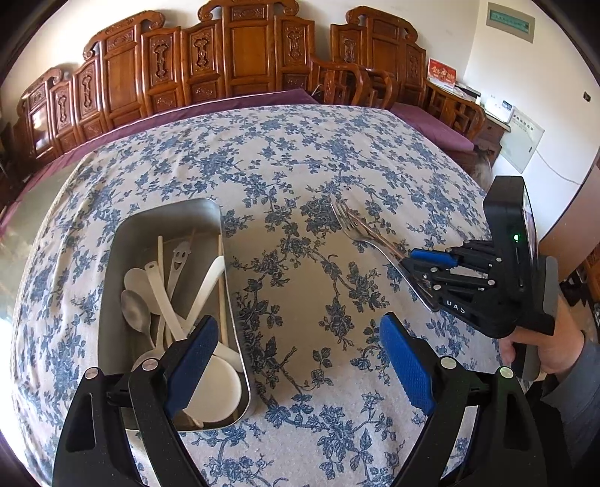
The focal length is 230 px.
- Camera-wise, the surface at (494, 220) or the surface at (228, 387), which is closer?
[a] the surface at (494, 220) [b] the surface at (228, 387)
- a
- The surface at (342, 381) and the surface at (365, 69): how much farther off is the second one?
[a] 417 mm [b] 748 mm [c] 232 mm
- a
- From the camera, how far is the surface at (296, 87)?
[a] 280 mm [b] 1027 mm [c] 536 mm [d] 1968 mm
- b
- Range to the surface at (425, 109)?
[a] 390 mm [b] 1176 mm [c] 2044 mm [d] 677 mm
- b
- Checking: how far is the surface at (494, 220) from the surface at (296, 87)?
[a] 1293 mm [b] 678 mm [c] 356 mm
- a
- What's the camera's distance to the surface at (197, 179)?
[a] 2751 mm [b] 1345 mm [c] 657 mm [d] 321 mm
- d
- Distance between the surface at (197, 179) and the surface at (228, 387) please
[a] 138 mm [b] 64 mm [c] 298 mm
- c
- Measure the surface at (365, 69) to the surface at (425, 109), straight line.
[a] 2954 mm [b] 928 mm [c] 1656 mm
- b
